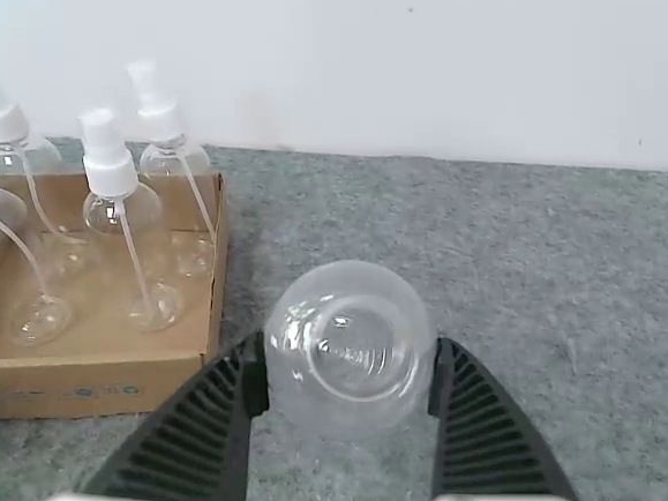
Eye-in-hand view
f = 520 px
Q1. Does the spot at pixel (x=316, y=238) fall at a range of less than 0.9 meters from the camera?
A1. yep

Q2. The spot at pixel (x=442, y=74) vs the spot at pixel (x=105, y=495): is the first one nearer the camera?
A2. nope

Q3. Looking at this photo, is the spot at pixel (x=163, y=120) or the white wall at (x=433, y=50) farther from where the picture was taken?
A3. the white wall at (x=433, y=50)

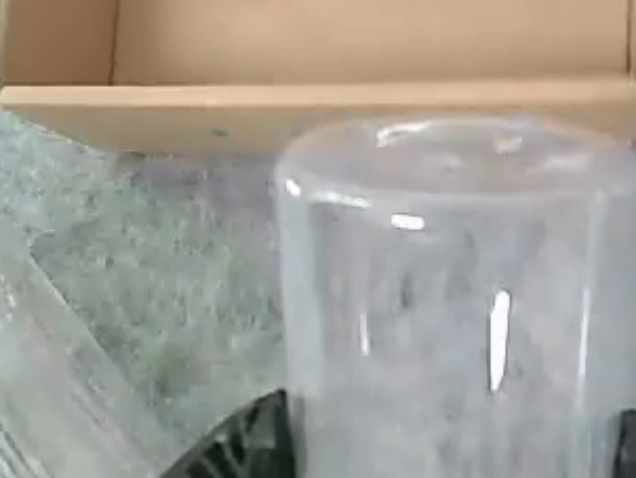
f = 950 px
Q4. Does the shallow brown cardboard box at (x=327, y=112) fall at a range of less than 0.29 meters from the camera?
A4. yep

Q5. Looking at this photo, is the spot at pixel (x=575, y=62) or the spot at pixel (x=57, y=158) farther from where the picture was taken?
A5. the spot at pixel (x=57, y=158)

